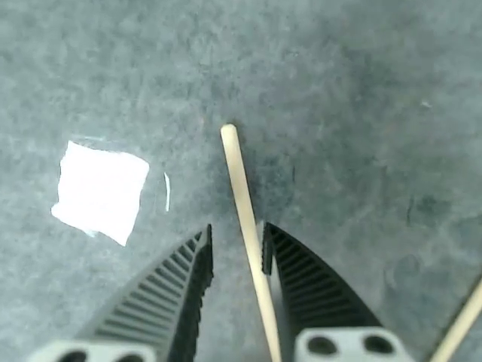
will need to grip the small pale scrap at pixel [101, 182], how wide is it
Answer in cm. approximately 3.1 centimeters
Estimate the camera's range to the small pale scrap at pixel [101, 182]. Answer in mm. approximately 132 millimeters
